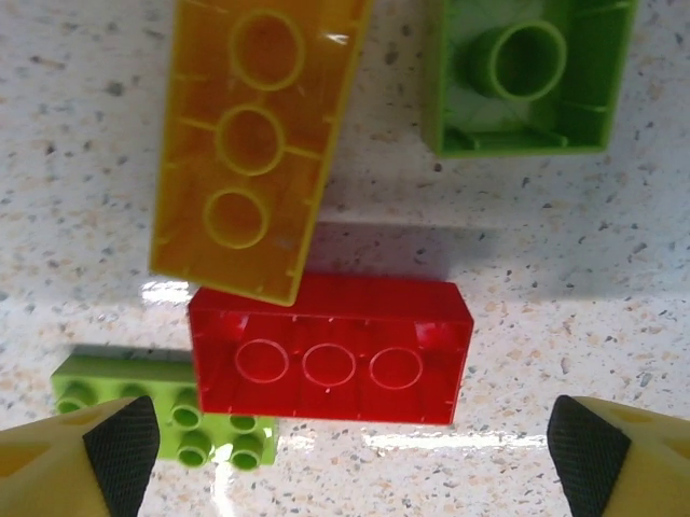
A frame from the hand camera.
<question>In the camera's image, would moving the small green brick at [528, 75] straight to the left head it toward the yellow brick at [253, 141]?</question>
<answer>yes</answer>
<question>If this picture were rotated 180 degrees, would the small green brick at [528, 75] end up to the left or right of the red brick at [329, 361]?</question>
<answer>left</answer>
